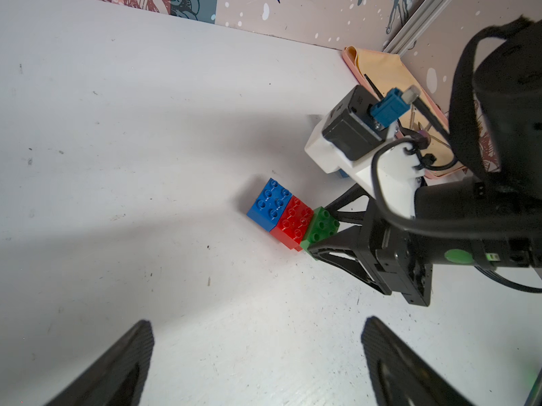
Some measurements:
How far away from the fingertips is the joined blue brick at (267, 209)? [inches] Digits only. 6.5
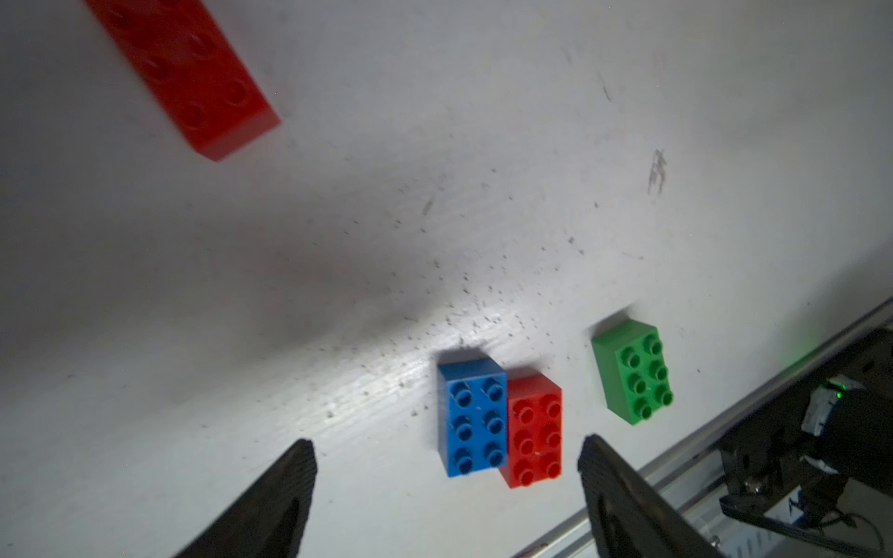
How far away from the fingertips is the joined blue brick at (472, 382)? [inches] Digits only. 2.3
